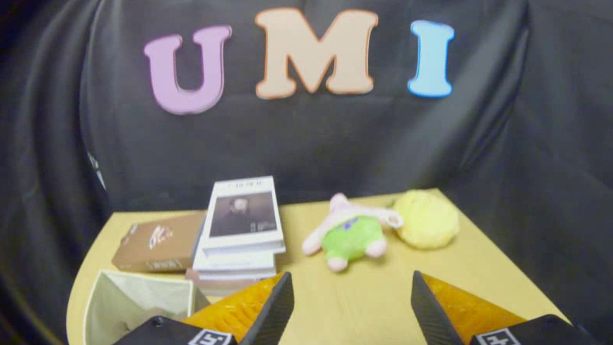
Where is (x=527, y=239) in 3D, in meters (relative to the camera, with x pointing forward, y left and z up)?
(0.719, -0.892, -0.318)

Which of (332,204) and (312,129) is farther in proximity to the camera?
(312,129)

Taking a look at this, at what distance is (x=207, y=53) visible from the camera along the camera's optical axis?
2.297 feet

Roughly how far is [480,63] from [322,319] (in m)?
1.051

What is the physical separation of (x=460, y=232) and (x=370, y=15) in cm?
84.0

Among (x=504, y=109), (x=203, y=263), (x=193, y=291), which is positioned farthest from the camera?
(x=504, y=109)

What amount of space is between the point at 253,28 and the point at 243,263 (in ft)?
2.481

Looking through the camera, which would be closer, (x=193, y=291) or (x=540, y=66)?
(x=193, y=291)

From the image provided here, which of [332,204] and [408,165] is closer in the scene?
[332,204]

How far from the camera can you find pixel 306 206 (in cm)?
78.8

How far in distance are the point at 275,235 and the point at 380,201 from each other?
1.508ft

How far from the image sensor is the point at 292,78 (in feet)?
2.512

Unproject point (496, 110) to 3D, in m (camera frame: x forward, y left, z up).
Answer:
(0.773, -0.731, 0.300)

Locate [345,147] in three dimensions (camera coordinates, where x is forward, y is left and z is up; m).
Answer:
(0.871, -0.132, 0.099)

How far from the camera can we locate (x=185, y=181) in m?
0.871

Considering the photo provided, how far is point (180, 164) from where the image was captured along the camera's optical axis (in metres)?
0.844

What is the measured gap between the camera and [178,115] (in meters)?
0.773

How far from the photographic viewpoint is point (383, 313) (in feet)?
1.253

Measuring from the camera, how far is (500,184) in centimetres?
88.7

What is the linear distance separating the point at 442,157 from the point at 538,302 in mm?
686

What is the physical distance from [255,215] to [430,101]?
734mm

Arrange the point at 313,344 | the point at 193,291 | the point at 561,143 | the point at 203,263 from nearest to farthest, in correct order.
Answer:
the point at 193,291, the point at 313,344, the point at 203,263, the point at 561,143

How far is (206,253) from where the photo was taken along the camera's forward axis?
0.455m
